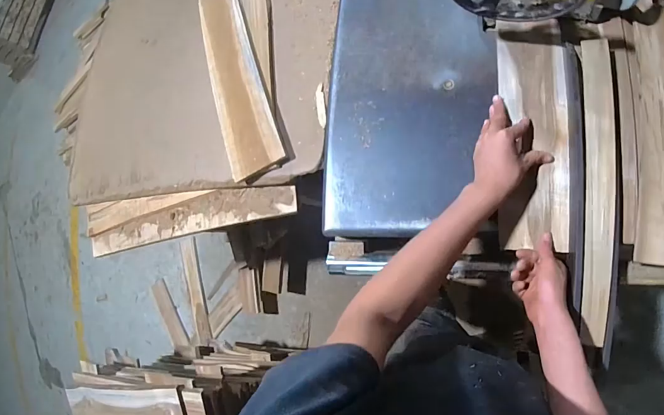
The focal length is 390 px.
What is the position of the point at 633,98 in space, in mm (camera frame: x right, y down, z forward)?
(481, -213, 487)

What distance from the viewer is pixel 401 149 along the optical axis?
0.626m

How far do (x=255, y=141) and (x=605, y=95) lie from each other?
594 millimetres

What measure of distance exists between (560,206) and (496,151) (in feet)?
0.492

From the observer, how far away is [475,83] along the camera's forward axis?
1.959 ft

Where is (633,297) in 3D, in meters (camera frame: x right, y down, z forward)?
(1.136, 0.309, 1.120)

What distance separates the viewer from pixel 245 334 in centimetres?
151.5

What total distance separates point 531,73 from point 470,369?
1.583 ft

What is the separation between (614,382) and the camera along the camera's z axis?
1.080 metres

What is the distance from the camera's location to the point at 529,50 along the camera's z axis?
561 millimetres

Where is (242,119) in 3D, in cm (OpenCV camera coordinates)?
(-17.4, -16.7, 71.1)

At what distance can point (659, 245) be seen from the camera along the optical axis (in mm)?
445

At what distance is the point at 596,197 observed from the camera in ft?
1.575

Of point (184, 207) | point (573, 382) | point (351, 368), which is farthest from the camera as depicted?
point (184, 207)

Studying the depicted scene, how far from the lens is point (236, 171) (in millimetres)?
700

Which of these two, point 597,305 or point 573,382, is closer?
point 573,382

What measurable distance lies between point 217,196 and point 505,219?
54.4 centimetres

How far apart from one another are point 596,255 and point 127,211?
94.9cm

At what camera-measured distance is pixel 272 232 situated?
133.1cm

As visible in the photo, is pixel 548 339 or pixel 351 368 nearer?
pixel 351 368

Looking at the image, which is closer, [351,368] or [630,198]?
[351,368]

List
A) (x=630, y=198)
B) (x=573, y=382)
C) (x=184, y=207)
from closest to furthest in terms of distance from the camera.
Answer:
(x=573, y=382) → (x=630, y=198) → (x=184, y=207)

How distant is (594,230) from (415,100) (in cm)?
35.6
